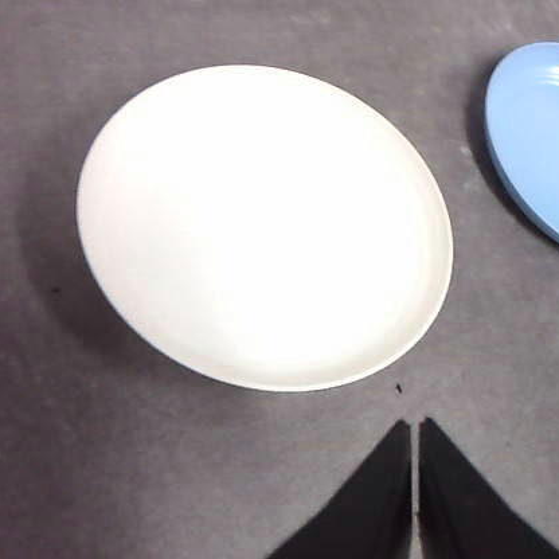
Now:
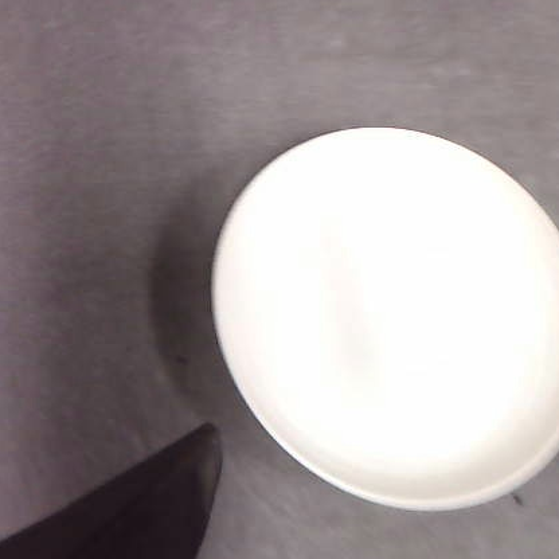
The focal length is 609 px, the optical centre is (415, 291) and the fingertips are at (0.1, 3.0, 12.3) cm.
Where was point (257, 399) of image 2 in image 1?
[130, 312]
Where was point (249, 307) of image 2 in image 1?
[119, 233]
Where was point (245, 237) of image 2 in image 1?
[110, 164]
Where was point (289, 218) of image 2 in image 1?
[156, 151]
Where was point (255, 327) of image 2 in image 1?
[126, 251]
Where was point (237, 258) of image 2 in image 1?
[103, 184]
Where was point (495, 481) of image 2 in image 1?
[370, 366]
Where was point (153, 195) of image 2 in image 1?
[16, 142]
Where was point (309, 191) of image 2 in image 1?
[175, 125]
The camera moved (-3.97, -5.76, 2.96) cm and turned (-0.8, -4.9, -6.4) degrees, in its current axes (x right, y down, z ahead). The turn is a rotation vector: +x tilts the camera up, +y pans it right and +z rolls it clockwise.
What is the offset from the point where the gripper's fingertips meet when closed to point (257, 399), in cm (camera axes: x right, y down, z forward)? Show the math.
Same point in image 1: (130, 312)
Lens distortion: small
Corrected for the turn = (130, 312) rotated by (0.8, 4.9, 6.4) degrees = (191, 275)
Shift in y = 275 - 399 = -124 px
Pixels from centre = 275 - 291 = -16 px
Depth = (focal length × move down - pixels from centre × move ahead) / shift = (609 × (-5.76) - (-16) × 2.96) / (-124) = (-3507.84 - (-47.36)) / (-124) = -3460.48 / (-124) = 27.9 cm
Right of the camera = (x - centre x) × depth / focal length = (257 - 415) × 27.9 / 609 = -7.2 cm
Down from the camera = (y - centre y) × depth / focal length = (399 - 291) × 27.9 / 609 = 4.9 cm
From the fingertips = (right, down, depth) - fingertips = (-7.2, 4.9, 27.9) - (0.1, 3.0, 12.3) = (-7.3, 1.9, 15.6) cm
Between the fingers? no
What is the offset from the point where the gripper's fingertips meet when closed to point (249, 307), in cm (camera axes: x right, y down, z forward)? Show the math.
Same point in image 1: (119, 233)
Lens distortion: small
Corrected for the turn = (119, 233) rotated by (0.8, 4.9, 6.4) degrees = (189, 198)
Shift in y = 198 - 307 = -109 px
Pixels from centre = 198 - 291 = -93 px
Depth = (focal length × move down - pixels from centre × move ahead) / shift = (609 × (-5.76) - (-93) × 2.96) / (-109) = (-3507.84 - (-275.28)) / (-109) = -3232.56 / (-109) = 29.7 cm
Right of the camera = (x - centre x) × depth / focal length = (249 - 415) × 29.7 / 609 = -8.1 cm
Down from the camera = (y - centre y) × depth / focal length = (307 - 291) × 29.7 / 609 = 0.8 cm
From the fingertips = (right, down, depth) - fingertips = (-8.1, 0.8, 29.7) - (0.1, 3.0, 12.3) = (-8.2, -2.2, 17.4) cm
Between the fingers? no
